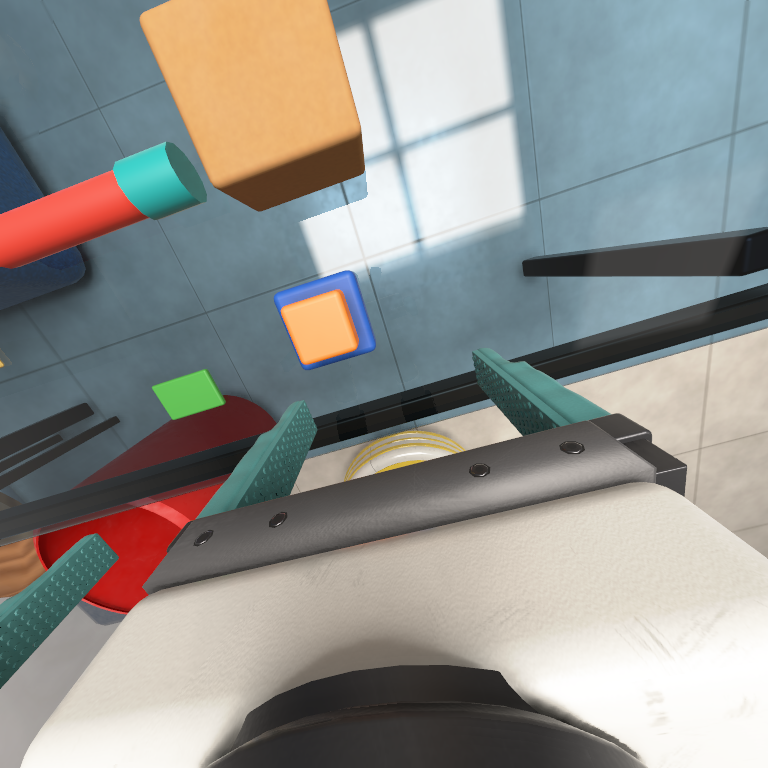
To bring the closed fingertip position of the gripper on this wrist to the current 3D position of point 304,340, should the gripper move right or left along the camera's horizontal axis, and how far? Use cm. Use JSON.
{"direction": "left", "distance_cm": 8.1}

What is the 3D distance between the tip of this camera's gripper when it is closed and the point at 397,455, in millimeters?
882

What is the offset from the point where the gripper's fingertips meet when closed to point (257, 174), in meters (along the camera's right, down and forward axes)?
(-0.099, -0.163, 0.028)

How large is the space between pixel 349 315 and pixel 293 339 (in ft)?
0.194

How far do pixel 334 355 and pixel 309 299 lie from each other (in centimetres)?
5.7

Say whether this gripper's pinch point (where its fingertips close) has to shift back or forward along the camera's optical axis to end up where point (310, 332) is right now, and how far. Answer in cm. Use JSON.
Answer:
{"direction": "forward", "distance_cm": 8.5}

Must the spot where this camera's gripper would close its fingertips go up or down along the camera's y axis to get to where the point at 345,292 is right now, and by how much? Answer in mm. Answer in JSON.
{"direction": "up", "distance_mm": 100}

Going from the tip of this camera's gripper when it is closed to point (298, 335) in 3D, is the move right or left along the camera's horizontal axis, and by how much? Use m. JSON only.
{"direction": "left", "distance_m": 0.086}

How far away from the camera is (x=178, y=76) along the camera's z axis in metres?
0.190

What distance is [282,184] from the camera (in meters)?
0.244

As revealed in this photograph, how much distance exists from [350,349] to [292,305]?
0.067 meters

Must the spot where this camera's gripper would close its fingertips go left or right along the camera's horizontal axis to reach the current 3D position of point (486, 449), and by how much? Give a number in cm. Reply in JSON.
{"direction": "right", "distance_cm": 2.1}

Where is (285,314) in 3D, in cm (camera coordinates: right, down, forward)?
(-9.1, -6.5, 26.4)

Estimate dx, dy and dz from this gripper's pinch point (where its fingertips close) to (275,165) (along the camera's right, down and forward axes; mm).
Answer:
(-85, -167, 25)

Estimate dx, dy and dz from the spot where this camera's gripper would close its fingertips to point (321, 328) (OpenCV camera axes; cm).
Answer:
(-6.4, -5.8, 8.4)

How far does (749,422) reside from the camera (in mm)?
1247

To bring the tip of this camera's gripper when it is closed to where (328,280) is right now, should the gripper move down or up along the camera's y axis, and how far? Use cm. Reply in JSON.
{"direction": "up", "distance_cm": 11.1}

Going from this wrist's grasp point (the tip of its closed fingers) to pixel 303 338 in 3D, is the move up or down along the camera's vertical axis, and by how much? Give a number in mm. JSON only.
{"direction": "up", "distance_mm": 49}

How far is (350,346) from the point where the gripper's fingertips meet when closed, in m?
0.106

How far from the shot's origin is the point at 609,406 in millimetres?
1200
